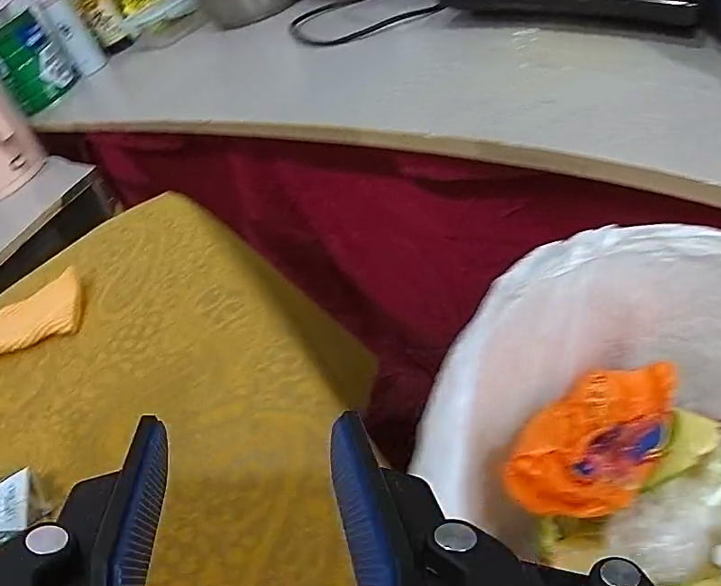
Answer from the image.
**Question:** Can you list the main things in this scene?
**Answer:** Lined trash bin, crumpled wrappers, patterned yellow tablecloth, folded orange cloth, dark red fabric, grey countertop, black cable, green container, gripper

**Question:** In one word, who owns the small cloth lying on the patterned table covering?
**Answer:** Unknown

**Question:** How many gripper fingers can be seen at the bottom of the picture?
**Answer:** Two gripper fingers are visible.

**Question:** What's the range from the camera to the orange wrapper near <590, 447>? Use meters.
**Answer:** About 0.294 m

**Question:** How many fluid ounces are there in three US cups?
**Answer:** Three US cups equal 24 US fluid ounces.

